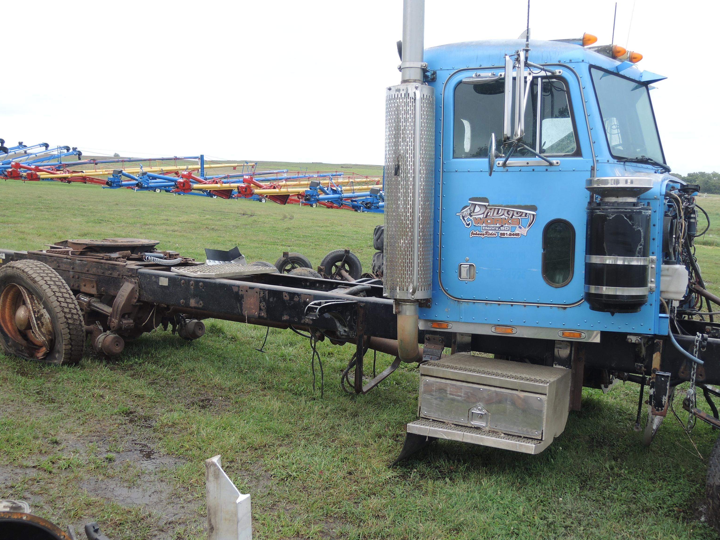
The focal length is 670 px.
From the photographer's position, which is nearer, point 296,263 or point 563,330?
point 563,330

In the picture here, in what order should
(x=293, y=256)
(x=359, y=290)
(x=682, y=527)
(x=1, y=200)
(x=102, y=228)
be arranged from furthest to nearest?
(x=1, y=200) → (x=102, y=228) → (x=293, y=256) → (x=359, y=290) → (x=682, y=527)

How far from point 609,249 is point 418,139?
1.32 m

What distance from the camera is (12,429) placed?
491 cm

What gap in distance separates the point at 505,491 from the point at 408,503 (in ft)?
2.08

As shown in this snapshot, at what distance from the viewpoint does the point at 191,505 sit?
4009mm

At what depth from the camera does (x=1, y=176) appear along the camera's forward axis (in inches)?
1547

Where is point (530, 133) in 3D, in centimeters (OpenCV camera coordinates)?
(106, -85, 416)

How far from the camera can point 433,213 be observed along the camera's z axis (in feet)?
14.2

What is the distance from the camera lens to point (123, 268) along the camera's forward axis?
6.31 m

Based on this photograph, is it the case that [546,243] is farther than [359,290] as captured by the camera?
No

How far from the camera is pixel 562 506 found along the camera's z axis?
4005 millimetres

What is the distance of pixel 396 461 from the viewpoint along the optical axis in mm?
4499

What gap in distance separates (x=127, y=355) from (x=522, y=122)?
474 cm

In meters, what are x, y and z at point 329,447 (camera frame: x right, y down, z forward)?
(-0.22, 1.26, 4.79)

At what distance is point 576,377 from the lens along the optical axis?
4.47 m

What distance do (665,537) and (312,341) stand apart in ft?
10.5

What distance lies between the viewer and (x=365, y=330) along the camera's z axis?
5.12 meters

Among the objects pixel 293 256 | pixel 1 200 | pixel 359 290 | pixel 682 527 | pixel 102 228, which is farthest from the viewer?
pixel 1 200

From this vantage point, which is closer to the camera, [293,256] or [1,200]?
[293,256]

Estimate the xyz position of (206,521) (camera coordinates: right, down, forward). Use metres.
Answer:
(-0.88, 1.44, 3.87)

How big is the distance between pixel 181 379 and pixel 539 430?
11.7ft

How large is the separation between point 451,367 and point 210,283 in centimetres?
244
